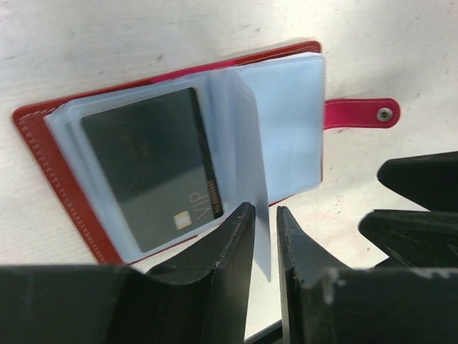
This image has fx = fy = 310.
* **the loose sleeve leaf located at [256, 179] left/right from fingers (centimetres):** left: 0.5
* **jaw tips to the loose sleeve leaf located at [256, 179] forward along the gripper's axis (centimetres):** 1.8
